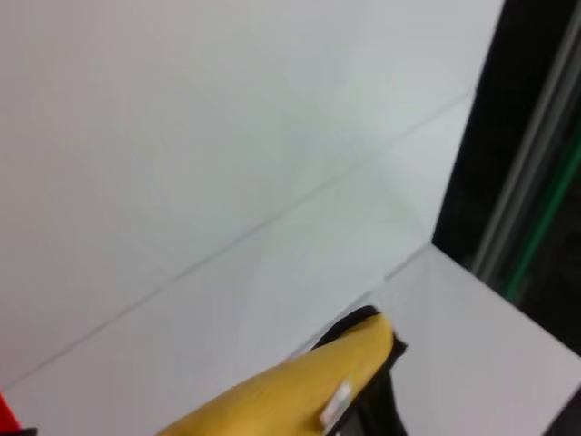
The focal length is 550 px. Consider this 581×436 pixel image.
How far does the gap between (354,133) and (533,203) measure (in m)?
2.163

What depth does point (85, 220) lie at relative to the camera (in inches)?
19.53

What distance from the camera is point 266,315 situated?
84.8cm

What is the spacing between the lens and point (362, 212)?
0.880 meters

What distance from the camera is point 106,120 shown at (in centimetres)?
45.1

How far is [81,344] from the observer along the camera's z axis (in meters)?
0.591

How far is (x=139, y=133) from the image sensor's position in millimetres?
481

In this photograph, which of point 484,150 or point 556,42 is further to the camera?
point 484,150

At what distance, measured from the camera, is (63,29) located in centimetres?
38.5

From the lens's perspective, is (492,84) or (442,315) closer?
(442,315)

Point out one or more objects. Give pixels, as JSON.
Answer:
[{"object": "towel", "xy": [300, 391]}]

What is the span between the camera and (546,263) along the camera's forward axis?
286.5 centimetres

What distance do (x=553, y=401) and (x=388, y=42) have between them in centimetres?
75.3

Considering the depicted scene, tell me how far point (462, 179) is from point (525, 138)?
0.483 m

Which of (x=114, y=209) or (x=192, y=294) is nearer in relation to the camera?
(x=114, y=209)

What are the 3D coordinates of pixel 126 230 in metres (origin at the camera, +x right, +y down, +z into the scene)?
(-0.153, 0.009, 0.538)

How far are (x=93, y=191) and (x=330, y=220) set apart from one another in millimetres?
413

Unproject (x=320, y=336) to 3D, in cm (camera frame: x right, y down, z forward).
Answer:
(6.7, 21.8, 103.9)
